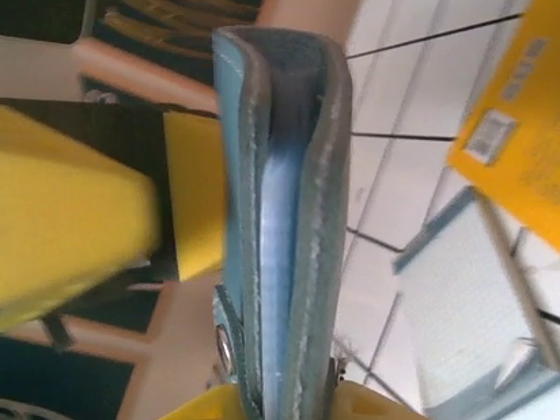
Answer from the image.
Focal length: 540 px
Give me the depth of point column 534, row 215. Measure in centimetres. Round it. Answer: I'd say 31 centimetres.
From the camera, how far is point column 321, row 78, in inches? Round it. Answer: It's about 3 inches away.
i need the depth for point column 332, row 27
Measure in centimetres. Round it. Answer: 75 centimetres from the camera.
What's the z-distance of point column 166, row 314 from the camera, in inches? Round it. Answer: Maybe 29 inches.
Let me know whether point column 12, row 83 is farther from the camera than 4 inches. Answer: Yes
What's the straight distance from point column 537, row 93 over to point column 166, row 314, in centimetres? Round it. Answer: Somewhere around 56 centimetres.
